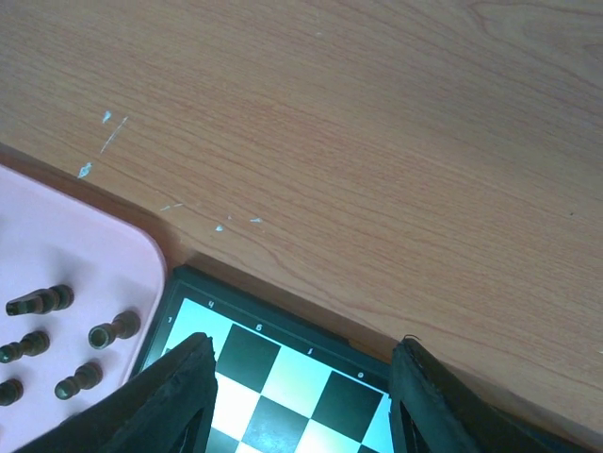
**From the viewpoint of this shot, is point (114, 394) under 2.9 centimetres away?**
no

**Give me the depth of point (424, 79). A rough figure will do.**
~22 centimetres

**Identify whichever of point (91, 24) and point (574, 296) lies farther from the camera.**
point (91, 24)

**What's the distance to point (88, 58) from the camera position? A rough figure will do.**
~24 centimetres

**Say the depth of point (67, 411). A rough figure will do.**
~24 centimetres

